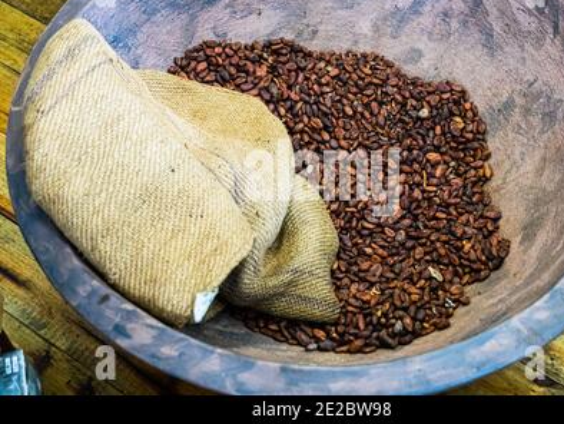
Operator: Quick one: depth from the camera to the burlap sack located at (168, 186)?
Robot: 1.77 meters or so.
